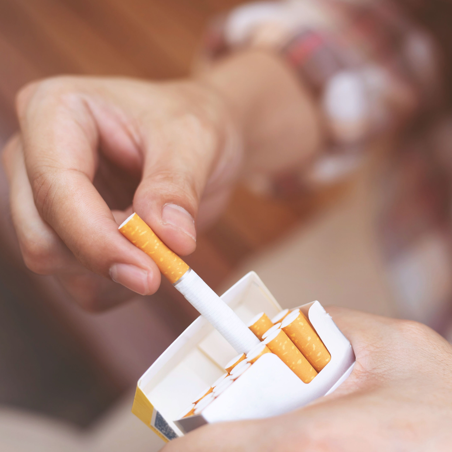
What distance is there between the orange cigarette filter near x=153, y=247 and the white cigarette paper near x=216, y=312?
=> 3.0 cm
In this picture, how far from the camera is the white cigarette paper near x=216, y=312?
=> 20.3 cm
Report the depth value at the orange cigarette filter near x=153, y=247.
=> 20.2 cm
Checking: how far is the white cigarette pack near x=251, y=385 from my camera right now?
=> 19.2 cm
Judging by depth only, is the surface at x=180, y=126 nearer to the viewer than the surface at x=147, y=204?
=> Nope
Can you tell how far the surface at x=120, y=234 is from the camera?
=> 20.3 cm
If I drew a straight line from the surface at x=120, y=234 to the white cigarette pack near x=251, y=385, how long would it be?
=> 6.5 cm
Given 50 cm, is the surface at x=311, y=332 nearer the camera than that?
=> Yep
